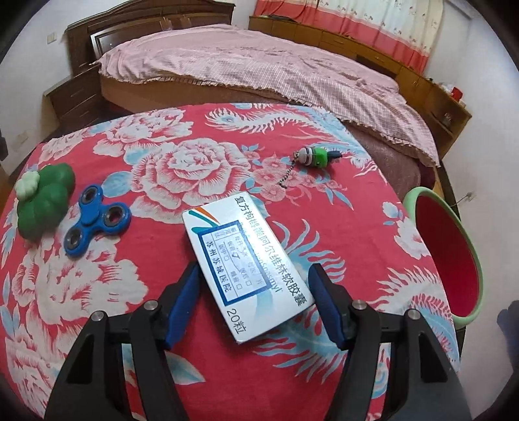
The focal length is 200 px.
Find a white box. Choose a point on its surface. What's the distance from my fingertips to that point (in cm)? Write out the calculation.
Where the fingertips would meet: at (256, 266), depth ≈ 13.1 cm
White box: at (258, 290), depth ≈ 10.0 cm
Ahead = object depth − fingertip depth = 10.0 − 13.1 = -3.1 cm
Right of the fingertips ≈ 0.1 cm
Down from the fingertips ≈ 0.6 cm
Total distance = √(ahead² + right² + down²) = √((-3.1)² + 0.1² + 0.6²) = 3.2 cm
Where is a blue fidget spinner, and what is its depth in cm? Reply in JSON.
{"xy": [110, 218], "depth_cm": 13.0}
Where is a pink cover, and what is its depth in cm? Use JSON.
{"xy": [217, 54], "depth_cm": 66.2}
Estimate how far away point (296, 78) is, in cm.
53.8
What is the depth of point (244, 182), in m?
0.175
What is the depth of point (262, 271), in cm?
10.7
